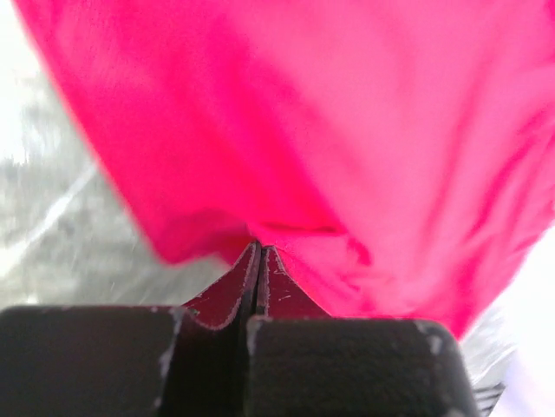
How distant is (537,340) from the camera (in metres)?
0.648

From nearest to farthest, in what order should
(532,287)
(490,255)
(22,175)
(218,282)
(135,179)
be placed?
1. (218,282)
2. (22,175)
3. (135,179)
4. (490,255)
5. (532,287)

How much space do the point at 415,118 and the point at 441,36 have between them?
56 mm

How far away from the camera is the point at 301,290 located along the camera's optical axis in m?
0.092

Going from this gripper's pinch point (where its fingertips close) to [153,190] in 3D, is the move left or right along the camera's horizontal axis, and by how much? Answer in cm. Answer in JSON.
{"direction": "left", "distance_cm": 5.6}

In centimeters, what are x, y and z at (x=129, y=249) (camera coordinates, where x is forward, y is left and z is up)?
(17.6, 7.6, -2.0)

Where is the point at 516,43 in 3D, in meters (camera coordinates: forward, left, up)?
(0.277, -0.198, 0.138)

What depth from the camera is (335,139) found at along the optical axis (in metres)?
0.218

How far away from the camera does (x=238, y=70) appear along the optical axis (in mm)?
169

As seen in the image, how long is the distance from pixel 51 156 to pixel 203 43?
0.083m

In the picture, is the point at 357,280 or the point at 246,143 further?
the point at 357,280

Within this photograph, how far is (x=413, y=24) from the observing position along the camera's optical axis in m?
0.215

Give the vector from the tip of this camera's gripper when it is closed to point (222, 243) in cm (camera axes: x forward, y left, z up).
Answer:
(5.0, 2.6, -0.2)

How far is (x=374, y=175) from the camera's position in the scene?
24.9 cm

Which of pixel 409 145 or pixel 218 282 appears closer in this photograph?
pixel 218 282

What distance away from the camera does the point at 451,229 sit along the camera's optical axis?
32.9 centimetres

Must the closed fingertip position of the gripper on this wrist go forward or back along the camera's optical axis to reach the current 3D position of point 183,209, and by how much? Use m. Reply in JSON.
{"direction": "forward", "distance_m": 0.031}

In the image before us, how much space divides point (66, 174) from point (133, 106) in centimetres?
4.2

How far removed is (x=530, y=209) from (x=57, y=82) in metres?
0.470

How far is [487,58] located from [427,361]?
312mm

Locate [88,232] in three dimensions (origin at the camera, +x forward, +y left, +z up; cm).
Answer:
(16.2, 9.1, -1.0)

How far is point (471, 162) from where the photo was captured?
12.08 inches

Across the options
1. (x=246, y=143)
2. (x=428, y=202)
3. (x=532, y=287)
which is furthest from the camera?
(x=532, y=287)

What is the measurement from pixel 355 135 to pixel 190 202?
0.385 feet

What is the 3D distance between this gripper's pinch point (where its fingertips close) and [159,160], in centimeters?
6.9

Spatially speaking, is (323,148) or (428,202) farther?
(428,202)

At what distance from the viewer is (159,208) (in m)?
0.175
